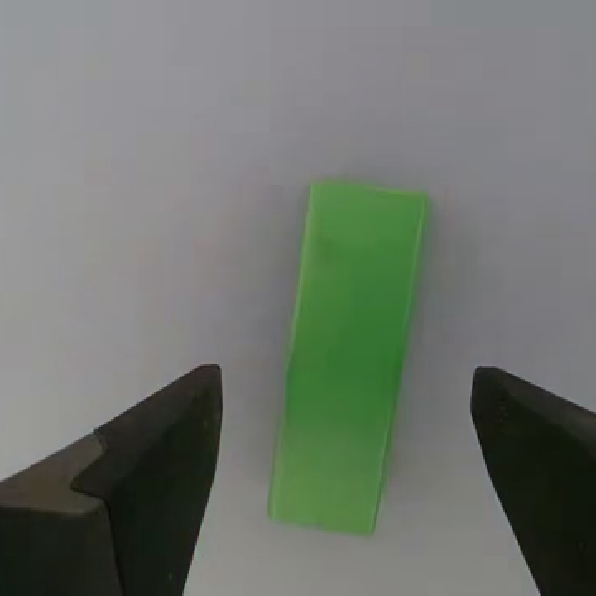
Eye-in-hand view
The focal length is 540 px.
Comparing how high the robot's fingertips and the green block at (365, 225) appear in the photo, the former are lower.
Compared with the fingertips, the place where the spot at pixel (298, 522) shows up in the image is lower.
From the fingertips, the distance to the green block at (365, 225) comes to 3 centimeters.
